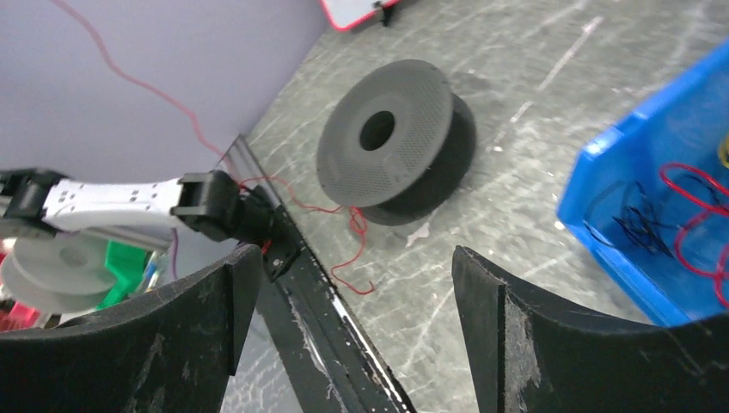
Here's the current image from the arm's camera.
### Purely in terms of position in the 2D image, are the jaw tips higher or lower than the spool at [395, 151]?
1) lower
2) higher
1

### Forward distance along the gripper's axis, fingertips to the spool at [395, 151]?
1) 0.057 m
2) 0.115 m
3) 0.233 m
3

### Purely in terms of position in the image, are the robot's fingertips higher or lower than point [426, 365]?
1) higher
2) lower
1

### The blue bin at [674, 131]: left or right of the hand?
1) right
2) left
1

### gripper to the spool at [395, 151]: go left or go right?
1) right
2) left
1

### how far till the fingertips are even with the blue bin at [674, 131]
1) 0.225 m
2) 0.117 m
2

